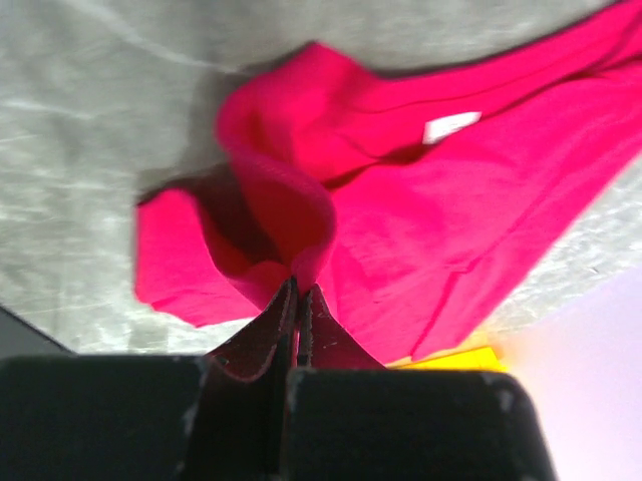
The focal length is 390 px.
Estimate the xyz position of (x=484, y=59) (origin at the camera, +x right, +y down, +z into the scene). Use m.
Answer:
(0.071, -0.079, 0.168)

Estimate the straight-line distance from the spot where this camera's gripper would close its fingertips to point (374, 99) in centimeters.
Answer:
8.3

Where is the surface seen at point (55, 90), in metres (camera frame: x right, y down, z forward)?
(-0.093, -0.054, 0.136)

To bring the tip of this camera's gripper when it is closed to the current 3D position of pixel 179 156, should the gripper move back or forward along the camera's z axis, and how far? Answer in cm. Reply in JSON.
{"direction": "forward", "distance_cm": 2.7}

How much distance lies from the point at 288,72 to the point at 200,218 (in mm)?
99

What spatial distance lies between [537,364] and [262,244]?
754mm

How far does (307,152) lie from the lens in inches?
7.12

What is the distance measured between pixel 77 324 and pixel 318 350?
0.29 m

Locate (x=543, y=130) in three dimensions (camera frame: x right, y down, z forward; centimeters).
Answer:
(12.0, -6.0, 20.9)

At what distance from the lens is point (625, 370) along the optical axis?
0.59 meters

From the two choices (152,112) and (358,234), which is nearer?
(152,112)

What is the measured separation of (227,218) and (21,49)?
0.12 metres

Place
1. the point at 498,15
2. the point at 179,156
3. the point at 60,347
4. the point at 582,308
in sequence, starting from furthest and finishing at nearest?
the point at 582,308 > the point at 60,347 > the point at 179,156 > the point at 498,15

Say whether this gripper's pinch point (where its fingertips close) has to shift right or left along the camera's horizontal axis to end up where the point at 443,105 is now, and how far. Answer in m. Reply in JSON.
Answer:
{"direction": "right", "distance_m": 0.063}

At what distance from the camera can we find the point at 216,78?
0.15 m

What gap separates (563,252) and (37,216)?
18.33 inches

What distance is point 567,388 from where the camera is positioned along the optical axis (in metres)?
0.71

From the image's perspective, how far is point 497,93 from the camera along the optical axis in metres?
0.18

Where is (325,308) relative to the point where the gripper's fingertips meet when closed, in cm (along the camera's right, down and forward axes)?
(0.8, 0.1, -3.5)

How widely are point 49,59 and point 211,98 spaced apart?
0.174 ft

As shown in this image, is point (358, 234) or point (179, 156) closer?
point (179, 156)

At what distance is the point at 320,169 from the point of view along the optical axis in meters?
0.19

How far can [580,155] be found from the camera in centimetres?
23.8

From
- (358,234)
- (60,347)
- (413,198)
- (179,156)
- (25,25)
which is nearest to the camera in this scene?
(25,25)

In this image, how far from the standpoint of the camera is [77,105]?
0.14 meters

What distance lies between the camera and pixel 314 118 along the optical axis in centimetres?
16.5
